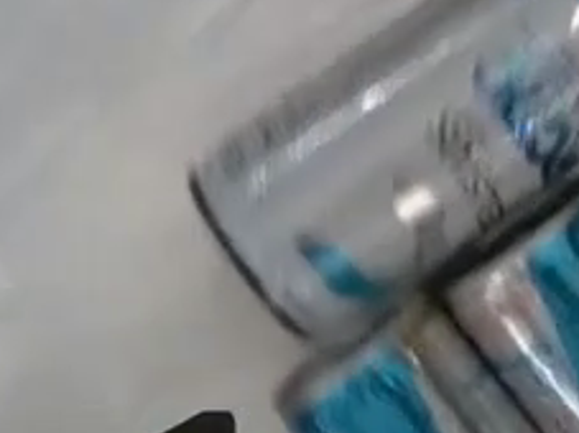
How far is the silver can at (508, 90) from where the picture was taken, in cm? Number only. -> 18.0
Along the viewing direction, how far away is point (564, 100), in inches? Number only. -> 7.1
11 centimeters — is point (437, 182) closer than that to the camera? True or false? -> False
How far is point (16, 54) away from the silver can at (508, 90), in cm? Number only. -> 14.2
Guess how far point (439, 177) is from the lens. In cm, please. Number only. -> 18.2
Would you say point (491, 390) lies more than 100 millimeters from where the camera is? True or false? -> True
